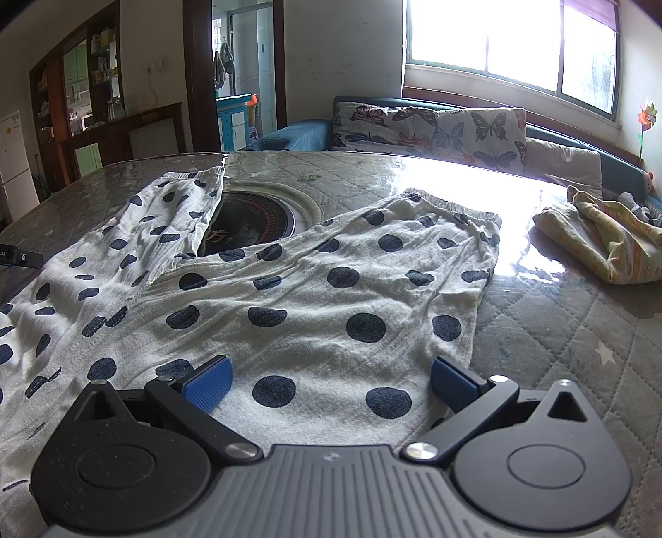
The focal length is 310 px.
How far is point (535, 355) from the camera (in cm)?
16.3
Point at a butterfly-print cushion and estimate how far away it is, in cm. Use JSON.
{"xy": [476, 137], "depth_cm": 148.7}
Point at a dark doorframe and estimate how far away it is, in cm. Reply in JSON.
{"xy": [196, 47], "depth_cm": 172.0}
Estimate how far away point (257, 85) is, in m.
3.595
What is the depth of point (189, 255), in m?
0.245
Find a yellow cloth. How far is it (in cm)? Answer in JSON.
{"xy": [580, 232], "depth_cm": 27.5}
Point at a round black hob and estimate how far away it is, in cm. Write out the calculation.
Pixel: (247, 219)
Endpoints: (209, 225), (289, 208)
Size in the image = sqrt((289 - 209)**2 + (225 - 208)**2) = 82 px
True size ~ 9.1 cm
Depth = focal length * true size / size in the image = 310 * 9.1 / 82 = 34.4 cm
